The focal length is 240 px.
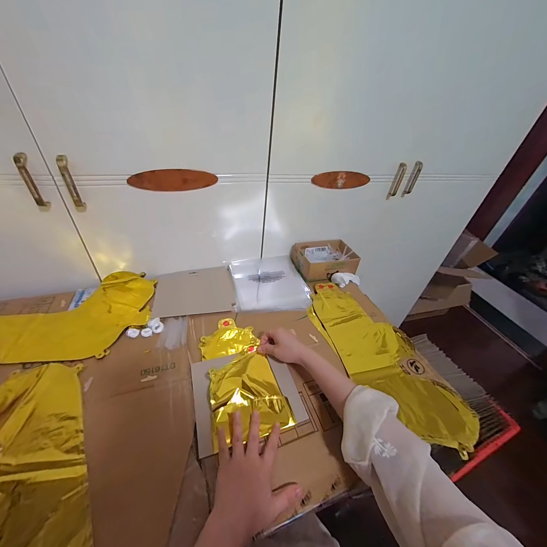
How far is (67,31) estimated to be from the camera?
48.3 cm

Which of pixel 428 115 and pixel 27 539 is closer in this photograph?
pixel 27 539

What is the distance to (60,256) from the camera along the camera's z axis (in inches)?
23.77

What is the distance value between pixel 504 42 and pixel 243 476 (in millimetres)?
984

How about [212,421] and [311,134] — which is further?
[311,134]

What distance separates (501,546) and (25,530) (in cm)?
54.4

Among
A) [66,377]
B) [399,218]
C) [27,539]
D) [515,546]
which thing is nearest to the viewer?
[515,546]

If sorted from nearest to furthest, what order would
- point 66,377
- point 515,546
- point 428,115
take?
point 515,546, point 66,377, point 428,115

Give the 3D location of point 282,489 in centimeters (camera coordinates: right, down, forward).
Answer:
(1.3, 32.2, 35.4)

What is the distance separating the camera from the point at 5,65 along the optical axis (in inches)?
17.90

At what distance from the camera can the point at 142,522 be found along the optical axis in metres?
0.32

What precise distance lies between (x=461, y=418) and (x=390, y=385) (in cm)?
13.2

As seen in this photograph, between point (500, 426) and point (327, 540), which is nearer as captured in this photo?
point (327, 540)

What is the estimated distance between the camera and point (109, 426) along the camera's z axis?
0.39 meters

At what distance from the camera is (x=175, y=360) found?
49.8cm

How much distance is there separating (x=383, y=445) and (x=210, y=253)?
0.62 m

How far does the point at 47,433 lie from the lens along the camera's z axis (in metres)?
0.38

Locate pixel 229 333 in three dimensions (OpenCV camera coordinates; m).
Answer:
(-0.105, 0.142, 0.563)

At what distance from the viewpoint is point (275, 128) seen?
0.57 m

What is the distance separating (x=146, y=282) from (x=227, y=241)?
10.20 inches

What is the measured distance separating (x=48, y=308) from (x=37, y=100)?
45.7 centimetres

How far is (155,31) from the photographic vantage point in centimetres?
53.6

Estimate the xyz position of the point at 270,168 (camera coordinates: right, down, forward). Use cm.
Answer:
(-0.7, -27.7, 62.6)
